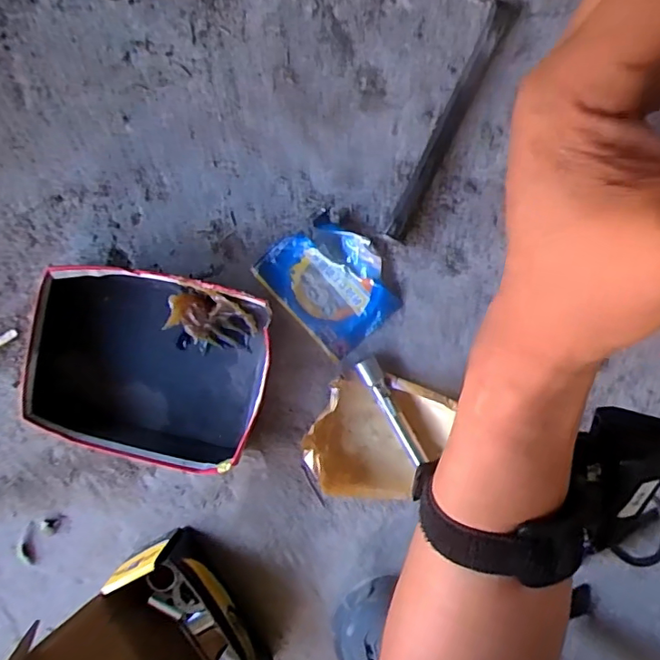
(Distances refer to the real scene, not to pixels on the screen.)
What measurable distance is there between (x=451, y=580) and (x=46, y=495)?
1.515 feet

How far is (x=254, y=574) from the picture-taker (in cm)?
54.6

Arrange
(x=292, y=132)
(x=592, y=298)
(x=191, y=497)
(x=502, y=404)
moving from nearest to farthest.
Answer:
(x=592, y=298)
(x=502, y=404)
(x=292, y=132)
(x=191, y=497)

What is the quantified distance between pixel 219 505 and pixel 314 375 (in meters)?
0.166

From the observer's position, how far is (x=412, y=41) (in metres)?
0.475

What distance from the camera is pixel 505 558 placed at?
0.740 ft

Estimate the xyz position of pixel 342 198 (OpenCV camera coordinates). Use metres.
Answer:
(0.011, -0.121, 0.500)

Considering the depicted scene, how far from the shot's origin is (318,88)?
485 millimetres

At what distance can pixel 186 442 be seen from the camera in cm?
54.3

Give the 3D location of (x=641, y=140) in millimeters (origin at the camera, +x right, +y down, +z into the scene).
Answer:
(86, -53, 151)

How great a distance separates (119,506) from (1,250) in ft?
0.919

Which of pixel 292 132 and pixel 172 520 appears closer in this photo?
pixel 292 132

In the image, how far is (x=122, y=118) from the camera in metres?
0.502

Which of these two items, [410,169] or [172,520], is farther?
[172,520]

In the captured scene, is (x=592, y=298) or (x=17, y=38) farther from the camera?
(x=17, y=38)

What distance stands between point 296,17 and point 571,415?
1.407 ft

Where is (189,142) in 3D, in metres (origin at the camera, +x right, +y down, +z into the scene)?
(-0.129, -0.171, 0.498)

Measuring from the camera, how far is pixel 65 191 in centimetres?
51.3

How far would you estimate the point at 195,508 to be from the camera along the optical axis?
1.806ft

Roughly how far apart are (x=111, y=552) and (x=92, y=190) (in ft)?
1.197

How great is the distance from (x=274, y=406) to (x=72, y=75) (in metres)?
0.359

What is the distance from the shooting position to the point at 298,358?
1.709ft

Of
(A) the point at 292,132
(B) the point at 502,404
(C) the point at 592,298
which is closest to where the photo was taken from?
(C) the point at 592,298
